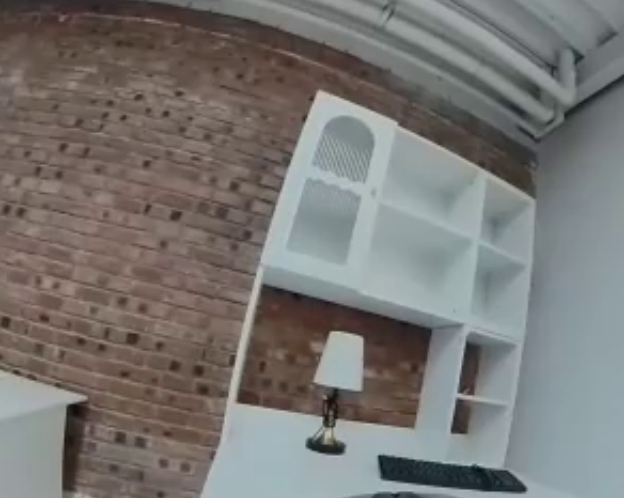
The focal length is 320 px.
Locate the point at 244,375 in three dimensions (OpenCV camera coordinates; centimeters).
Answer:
(-25.9, 44.5, 112.9)

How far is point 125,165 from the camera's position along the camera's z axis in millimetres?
1285

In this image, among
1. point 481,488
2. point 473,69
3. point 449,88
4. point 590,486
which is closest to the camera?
point 481,488

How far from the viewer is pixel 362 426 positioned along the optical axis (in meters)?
1.063

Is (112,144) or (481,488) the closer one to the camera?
(481,488)

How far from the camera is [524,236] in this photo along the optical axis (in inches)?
47.89

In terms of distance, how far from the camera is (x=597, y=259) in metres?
1.116

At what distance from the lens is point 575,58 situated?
1.454 m

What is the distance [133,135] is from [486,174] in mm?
1429

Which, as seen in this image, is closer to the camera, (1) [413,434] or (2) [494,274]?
(1) [413,434]

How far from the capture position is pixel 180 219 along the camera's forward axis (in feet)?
4.139

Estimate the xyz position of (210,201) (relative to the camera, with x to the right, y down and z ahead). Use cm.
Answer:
(-39.2, -18.7, 130.3)

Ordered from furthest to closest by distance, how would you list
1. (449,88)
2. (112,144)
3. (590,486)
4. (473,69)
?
(449,88) > (473,69) > (112,144) > (590,486)

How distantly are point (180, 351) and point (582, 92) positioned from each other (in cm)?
229.2

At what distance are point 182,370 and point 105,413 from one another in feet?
1.081

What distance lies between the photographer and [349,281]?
96.3 cm

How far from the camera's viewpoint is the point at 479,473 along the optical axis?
0.673 m

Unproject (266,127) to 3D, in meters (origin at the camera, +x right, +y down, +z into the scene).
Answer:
(-0.204, -0.523, 1.439)

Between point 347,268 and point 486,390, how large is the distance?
0.794m

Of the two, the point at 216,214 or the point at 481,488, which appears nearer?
the point at 481,488

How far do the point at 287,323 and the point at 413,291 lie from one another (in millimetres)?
518

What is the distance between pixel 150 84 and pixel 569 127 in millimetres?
2163

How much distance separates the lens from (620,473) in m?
0.624
